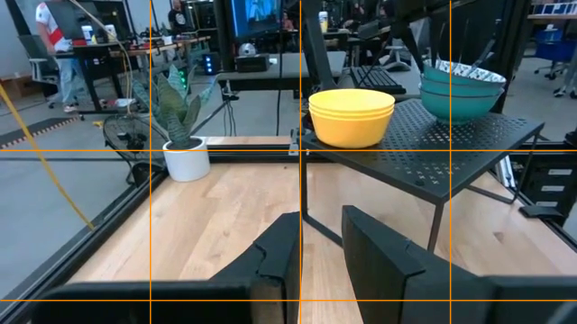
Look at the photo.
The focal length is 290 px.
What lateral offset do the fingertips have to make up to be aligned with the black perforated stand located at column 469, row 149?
The lateral offset of the black perforated stand located at column 469, row 149 from the gripper fingertips is 0.224 meters to the right.

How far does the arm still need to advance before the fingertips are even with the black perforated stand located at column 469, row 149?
Depth-wise, along the approach, the black perforated stand located at column 469, row 149 lies in front of the fingers by 0.271 meters.

